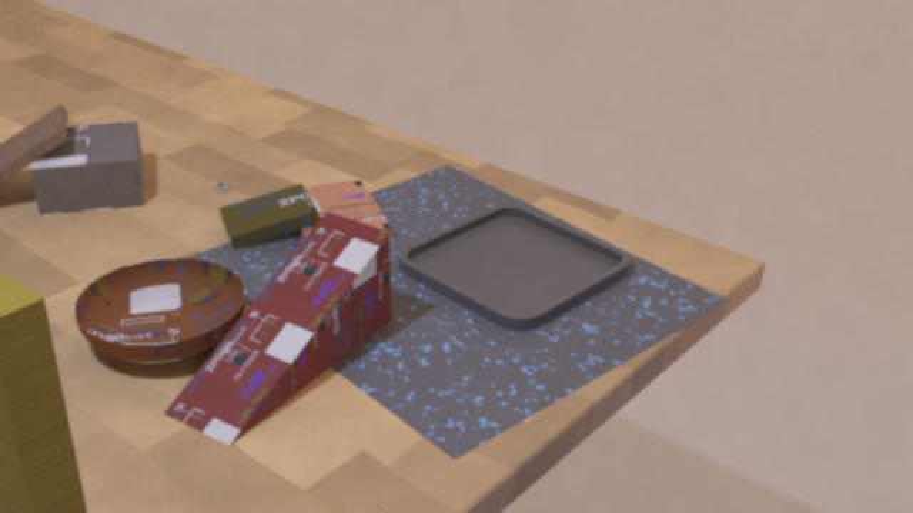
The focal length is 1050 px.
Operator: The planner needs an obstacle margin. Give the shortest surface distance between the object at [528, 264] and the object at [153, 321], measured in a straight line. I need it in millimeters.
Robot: 145
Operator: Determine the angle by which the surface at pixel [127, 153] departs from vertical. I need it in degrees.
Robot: 89
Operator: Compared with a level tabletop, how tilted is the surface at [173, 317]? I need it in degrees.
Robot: 0
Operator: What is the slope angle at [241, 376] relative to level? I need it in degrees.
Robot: 23
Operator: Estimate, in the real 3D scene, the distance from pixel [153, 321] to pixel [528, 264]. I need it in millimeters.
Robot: 321
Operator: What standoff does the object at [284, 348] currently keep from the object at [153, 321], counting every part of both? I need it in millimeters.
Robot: 8
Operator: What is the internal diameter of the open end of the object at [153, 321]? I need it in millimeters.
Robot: 125
